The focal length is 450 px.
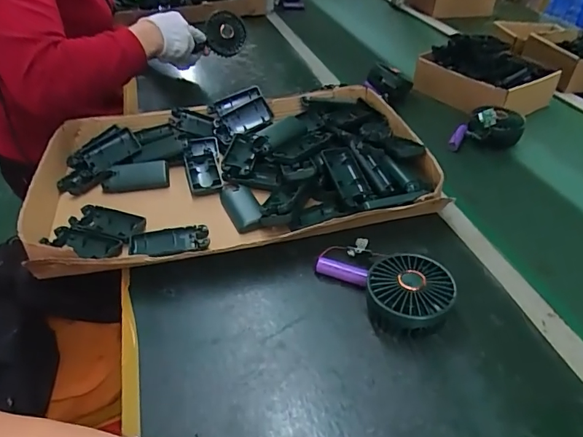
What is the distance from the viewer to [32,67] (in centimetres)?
65.1

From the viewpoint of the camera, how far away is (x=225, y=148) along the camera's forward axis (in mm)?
696

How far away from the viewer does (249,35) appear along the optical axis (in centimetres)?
105.4

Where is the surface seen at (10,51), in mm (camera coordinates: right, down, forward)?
(-404, -240, 639)

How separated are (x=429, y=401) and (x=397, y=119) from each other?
43.2cm

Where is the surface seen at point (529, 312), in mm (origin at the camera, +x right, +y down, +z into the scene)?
(251, 100, 471)

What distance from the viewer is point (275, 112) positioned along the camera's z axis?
0.76 m

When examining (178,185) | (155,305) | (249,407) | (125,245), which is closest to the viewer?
(249,407)

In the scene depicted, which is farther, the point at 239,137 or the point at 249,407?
the point at 239,137

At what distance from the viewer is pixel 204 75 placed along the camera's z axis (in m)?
0.99

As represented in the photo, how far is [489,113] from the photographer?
0.73 metres

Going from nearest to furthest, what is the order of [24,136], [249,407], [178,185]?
1. [249,407]
2. [178,185]
3. [24,136]

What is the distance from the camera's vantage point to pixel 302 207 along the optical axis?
585mm

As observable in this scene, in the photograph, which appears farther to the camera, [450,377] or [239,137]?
[239,137]

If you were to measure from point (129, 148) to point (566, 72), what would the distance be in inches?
33.56

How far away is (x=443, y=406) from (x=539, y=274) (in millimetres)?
313

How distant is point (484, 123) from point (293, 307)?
46.8cm

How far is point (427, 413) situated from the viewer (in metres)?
0.39

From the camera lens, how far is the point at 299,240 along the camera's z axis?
21.89 inches

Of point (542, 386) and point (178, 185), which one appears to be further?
point (178, 185)

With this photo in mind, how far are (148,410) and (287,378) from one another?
0.415 feet

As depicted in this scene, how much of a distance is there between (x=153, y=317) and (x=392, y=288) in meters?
0.25

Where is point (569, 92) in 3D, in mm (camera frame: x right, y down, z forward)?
(565, -255, 906)
